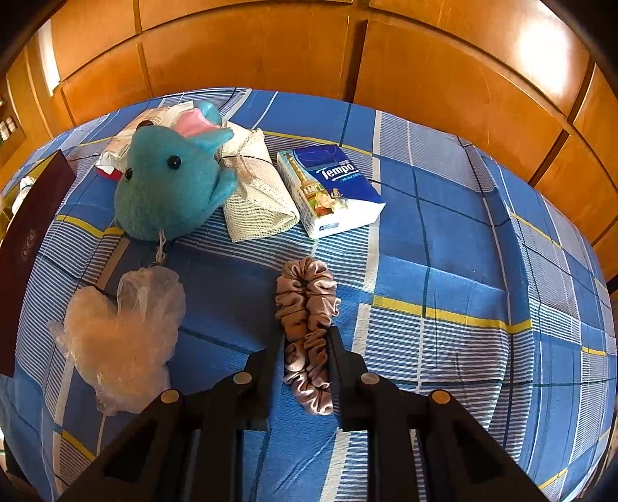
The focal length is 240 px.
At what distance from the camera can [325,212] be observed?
13.7 cm

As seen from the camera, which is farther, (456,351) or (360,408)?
(456,351)

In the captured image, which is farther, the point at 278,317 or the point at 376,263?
the point at 376,263

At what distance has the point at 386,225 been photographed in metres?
0.168

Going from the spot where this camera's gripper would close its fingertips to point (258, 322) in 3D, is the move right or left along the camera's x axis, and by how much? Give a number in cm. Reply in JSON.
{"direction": "left", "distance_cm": 2.6}

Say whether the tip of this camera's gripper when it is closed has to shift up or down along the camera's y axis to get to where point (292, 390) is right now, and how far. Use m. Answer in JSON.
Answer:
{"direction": "down", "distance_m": 0.023}

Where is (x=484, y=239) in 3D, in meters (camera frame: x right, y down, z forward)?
(0.170, -0.028, 0.174)

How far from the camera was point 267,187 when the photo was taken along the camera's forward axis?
12.1 cm

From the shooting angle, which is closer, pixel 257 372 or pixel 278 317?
pixel 257 372

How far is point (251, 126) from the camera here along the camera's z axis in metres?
0.221

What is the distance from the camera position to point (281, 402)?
10.5 centimetres

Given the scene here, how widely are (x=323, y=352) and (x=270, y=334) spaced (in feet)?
0.099

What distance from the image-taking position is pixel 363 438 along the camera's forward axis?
0.098 meters

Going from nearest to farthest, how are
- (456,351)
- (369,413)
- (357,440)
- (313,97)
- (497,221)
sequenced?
(369,413), (357,440), (456,351), (497,221), (313,97)

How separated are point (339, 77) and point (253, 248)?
30.2cm

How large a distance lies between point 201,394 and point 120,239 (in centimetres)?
13.9

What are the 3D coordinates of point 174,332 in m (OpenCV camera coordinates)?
(-0.053, 0.026, 0.085)

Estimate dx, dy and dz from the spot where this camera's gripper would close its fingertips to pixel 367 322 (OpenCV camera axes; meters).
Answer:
(0.035, -0.006, 0.002)

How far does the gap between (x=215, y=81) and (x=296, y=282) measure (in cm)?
38.8

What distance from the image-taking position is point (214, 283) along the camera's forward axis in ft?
0.438

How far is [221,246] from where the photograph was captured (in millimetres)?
146

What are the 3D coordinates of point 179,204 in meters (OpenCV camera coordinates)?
(-0.067, -0.035, 0.113)

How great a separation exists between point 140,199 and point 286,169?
9.9cm

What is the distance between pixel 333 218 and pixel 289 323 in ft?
0.220

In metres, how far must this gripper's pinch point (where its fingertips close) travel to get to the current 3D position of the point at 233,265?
0.060

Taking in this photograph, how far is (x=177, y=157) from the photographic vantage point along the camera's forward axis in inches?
4.26

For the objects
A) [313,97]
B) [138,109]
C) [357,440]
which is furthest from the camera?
[138,109]
